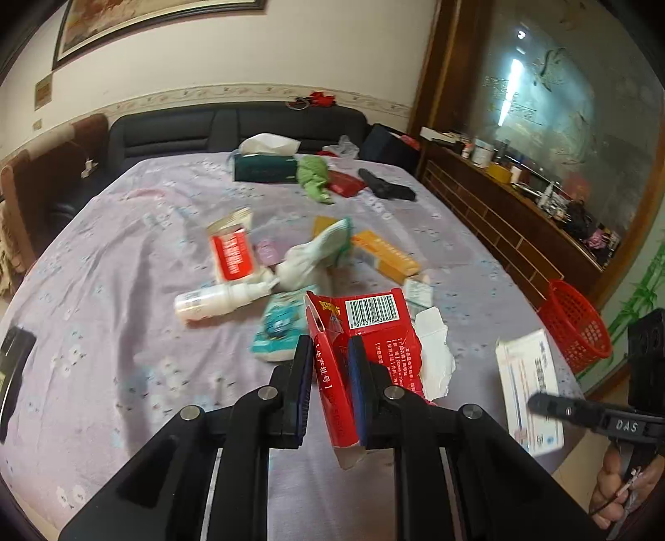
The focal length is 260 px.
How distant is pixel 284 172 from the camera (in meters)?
0.515

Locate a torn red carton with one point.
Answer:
(362, 333)

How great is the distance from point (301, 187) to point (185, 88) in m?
1.569

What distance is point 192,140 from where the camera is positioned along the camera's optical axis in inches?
48.02

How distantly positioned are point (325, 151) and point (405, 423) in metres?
1.508

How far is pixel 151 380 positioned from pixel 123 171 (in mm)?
1647

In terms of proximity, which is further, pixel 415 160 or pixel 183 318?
pixel 415 160

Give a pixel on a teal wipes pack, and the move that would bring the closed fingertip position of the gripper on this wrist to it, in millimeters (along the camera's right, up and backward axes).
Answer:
[279,329], offset (-46, -12, -92)

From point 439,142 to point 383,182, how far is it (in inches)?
30.84

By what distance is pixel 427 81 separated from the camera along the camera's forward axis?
3.888 ft

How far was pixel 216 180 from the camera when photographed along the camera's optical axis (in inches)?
19.71

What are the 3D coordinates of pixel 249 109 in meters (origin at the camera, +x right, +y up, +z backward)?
(-0.496, 1.020, -1.259)

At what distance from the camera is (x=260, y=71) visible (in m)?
1.239

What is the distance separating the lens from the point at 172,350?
20.6 centimetres

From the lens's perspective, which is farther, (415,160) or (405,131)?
(405,131)

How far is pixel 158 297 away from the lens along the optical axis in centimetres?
24.6

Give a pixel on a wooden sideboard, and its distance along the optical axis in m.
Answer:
(520, 208), 0.683 m

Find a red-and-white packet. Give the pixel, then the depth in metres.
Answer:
[233,250], 0.274 metres

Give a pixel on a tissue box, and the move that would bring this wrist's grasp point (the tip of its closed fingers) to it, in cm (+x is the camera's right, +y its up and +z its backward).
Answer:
[266,167], offset (-13.7, 26.8, -36.5)

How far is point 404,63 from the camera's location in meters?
1.313

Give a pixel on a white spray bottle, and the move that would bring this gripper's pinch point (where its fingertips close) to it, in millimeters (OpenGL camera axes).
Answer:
[220,298], offset (-106, 15, -100)

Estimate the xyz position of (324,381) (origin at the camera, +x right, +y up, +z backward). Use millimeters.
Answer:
(-3, -45, -104)

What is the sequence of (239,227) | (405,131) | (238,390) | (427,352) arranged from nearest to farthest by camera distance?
(427,352) < (238,390) < (239,227) < (405,131)
